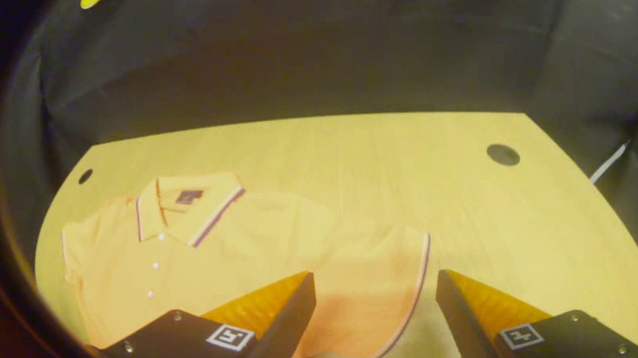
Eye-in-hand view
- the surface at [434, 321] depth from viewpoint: 17 centimetres.
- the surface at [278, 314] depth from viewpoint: 10 centimetres.
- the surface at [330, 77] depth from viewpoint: 41 centimetres.
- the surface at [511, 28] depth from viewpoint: 27 centimetres.
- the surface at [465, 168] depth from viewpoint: 31 centimetres.
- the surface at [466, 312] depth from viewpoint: 9 centimetres.
